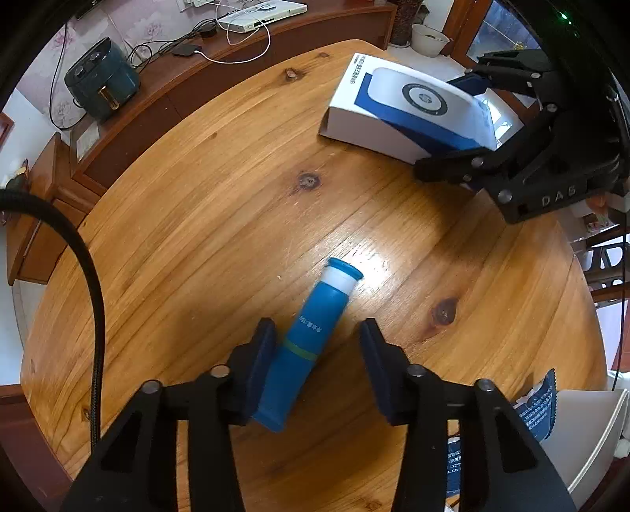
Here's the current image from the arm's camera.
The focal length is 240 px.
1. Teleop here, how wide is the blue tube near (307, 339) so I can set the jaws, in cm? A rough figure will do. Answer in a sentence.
From the image, the width of the blue tube near (307, 339) is estimated at 2 cm.
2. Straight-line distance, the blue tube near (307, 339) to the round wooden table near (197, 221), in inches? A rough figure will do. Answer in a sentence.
Taking depth into account, the blue tube near (307, 339) and the round wooden table near (197, 221) are 3 in apart.
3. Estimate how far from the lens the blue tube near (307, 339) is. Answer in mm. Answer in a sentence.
The distance from the camera to the blue tube near (307, 339) is 107 mm.
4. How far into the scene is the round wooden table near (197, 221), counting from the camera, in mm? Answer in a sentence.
The depth of the round wooden table near (197, 221) is 125 mm.
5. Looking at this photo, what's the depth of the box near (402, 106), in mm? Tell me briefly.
The box near (402, 106) sits 113 mm from the camera.
